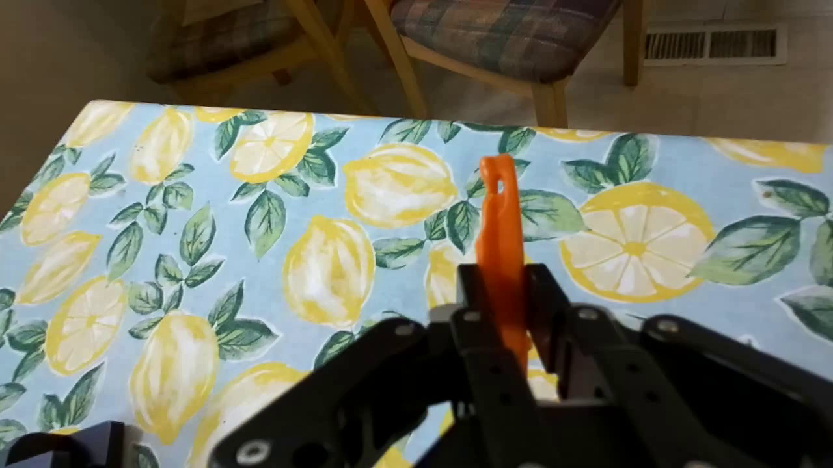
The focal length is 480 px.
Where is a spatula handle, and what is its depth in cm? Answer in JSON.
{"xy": [502, 227], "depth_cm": 16.5}
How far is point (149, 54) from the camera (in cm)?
112.2
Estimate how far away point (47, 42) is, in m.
1.17
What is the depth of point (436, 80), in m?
1.44
